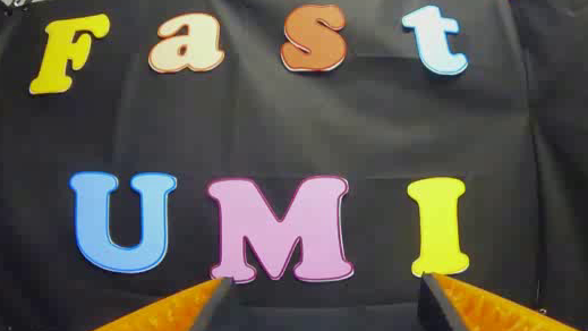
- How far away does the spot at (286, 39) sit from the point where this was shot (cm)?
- roughly 102.0 cm
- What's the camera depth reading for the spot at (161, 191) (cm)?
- roughly 90.1 cm
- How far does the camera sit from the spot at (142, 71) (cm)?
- roughly 99.7 cm
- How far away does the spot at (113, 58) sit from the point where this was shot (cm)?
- roughly 101.3 cm
